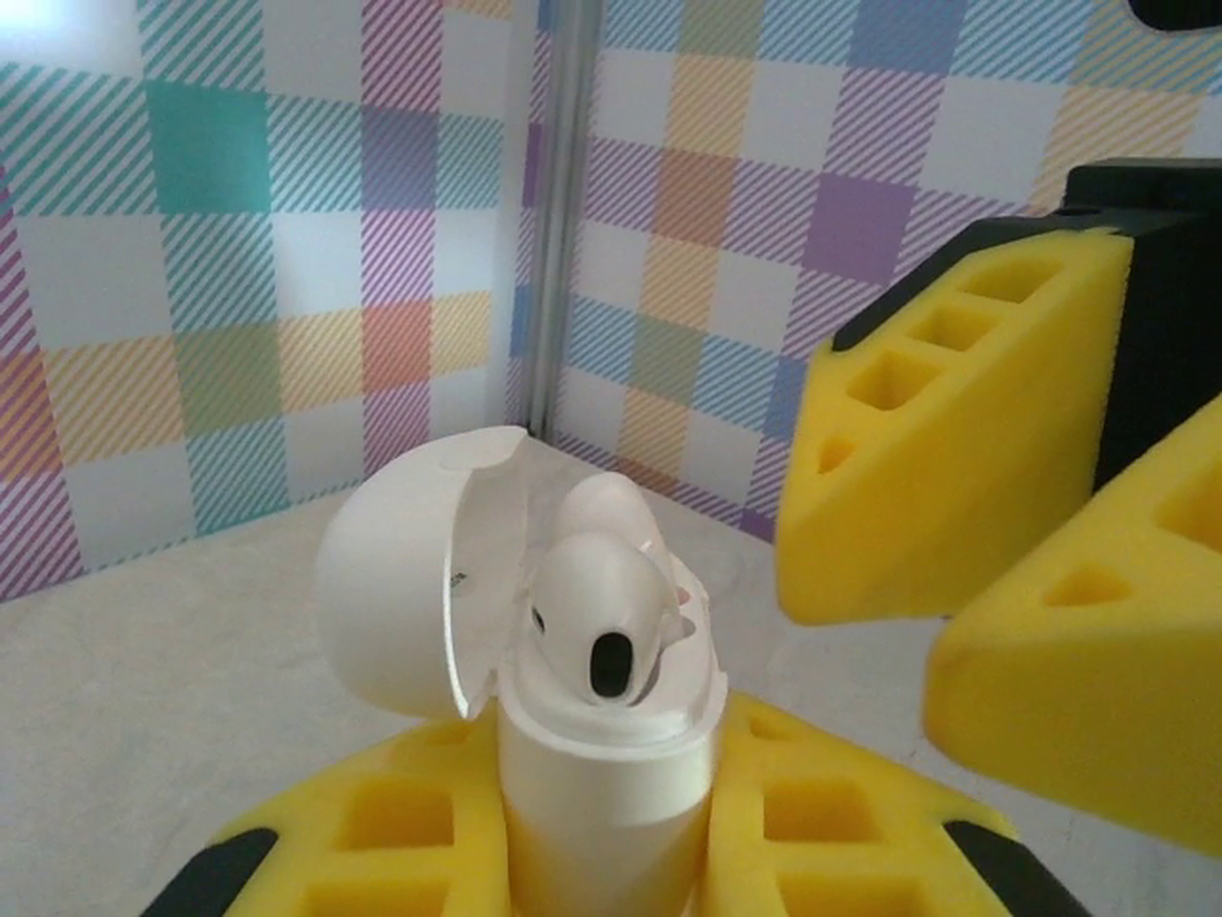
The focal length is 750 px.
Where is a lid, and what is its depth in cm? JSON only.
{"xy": [422, 553], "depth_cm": 6.5}
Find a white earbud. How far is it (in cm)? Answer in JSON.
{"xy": [604, 606], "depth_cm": 5.9}
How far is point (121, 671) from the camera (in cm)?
47.1
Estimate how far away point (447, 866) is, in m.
0.056
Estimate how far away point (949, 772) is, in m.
0.485
